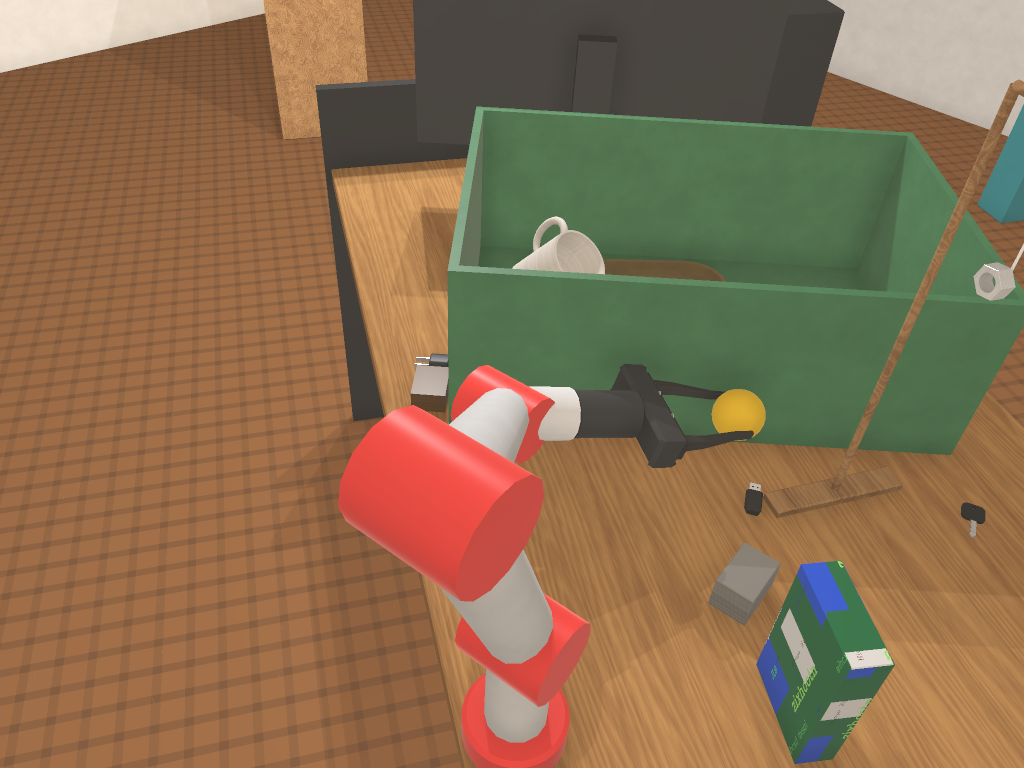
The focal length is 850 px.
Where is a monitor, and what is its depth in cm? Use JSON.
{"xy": [593, 59], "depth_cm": 121.7}
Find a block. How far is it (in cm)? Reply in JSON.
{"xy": [430, 388], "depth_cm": 101.6}
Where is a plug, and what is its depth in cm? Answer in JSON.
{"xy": [753, 499], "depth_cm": 93.1}
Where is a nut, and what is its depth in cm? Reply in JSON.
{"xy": [1001, 281], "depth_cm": 66.7}
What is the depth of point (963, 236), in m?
0.99
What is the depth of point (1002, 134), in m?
3.14
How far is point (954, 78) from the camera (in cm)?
317.6
